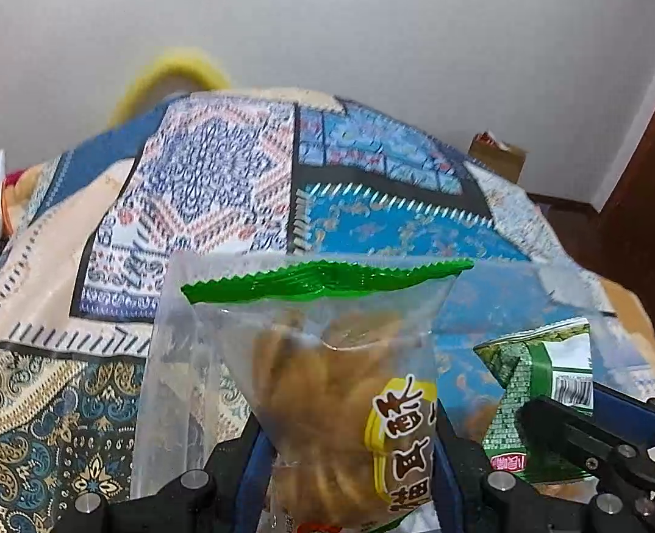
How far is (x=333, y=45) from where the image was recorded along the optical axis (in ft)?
3.488

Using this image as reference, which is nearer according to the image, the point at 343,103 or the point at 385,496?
the point at 385,496

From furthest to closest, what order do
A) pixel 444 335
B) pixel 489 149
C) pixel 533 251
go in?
pixel 489 149 > pixel 533 251 > pixel 444 335

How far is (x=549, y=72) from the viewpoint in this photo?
120.6 centimetres

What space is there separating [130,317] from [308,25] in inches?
43.16

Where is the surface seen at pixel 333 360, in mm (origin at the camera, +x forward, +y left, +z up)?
(86, -1, -22)

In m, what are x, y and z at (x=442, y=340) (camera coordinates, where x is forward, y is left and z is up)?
(0.254, -0.082, -0.052)

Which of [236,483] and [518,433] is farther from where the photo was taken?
[518,433]

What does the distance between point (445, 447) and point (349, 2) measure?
1.246m

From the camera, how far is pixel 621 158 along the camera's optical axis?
60.14 inches

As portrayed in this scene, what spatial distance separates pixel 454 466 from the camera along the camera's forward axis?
7.6 cm

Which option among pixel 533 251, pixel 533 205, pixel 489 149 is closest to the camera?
pixel 533 251

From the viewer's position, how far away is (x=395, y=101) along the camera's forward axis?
1.246 meters

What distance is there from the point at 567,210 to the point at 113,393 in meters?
2.234

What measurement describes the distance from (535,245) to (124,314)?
42.0 cm

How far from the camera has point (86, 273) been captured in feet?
0.803

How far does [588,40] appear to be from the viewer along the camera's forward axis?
1087 mm

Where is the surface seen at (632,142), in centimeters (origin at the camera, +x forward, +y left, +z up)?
(143.0, -159.2, 73.2)

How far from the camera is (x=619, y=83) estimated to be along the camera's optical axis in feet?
4.074

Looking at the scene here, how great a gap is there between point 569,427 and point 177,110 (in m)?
0.472

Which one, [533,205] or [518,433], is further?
[533,205]

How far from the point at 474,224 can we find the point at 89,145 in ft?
1.731

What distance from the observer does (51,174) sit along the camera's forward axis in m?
0.444
